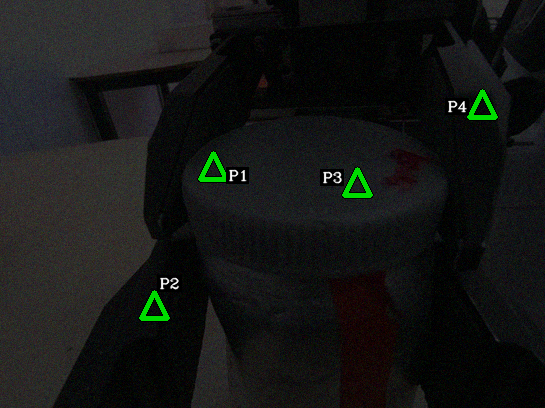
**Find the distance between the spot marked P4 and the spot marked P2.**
Around 0.070 metres.

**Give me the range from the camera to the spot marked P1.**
I'd say 0.071 metres.

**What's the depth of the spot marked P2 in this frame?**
Depth: 0.064 metres.

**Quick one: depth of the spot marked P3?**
I'd estimate 0.063 metres.

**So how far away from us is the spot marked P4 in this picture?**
Estimated at 0.068 metres.

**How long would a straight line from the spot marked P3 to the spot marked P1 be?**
approx 0.027 metres

